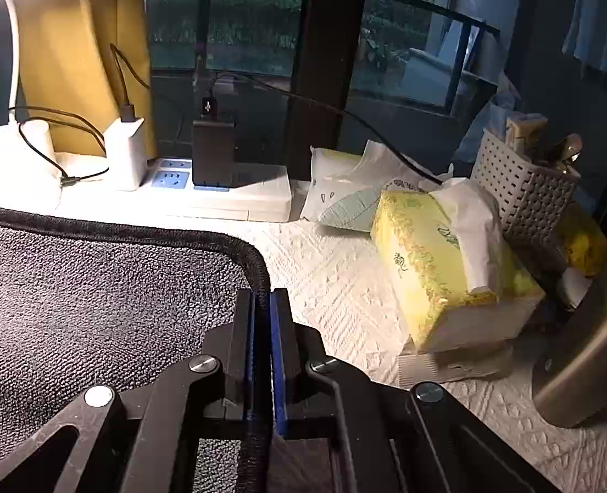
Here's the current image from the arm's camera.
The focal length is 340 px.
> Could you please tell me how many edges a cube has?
A cube has twelve edges.
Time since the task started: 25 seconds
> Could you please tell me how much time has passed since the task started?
25 seconds have passed since the task started.
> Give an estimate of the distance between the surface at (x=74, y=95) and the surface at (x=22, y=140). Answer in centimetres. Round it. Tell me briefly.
I get 7 cm.
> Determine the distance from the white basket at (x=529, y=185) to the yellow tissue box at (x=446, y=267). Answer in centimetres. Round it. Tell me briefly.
~16 cm
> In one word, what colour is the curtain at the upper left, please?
Yellow
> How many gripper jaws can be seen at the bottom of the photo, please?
There are two gripper jaws.
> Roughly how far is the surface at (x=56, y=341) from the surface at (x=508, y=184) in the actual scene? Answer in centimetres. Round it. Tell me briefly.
Looks like 36 cm.
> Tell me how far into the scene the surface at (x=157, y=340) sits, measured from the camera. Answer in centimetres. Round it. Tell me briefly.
About 12 cm.
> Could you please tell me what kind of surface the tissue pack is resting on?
A white textured tablecloth
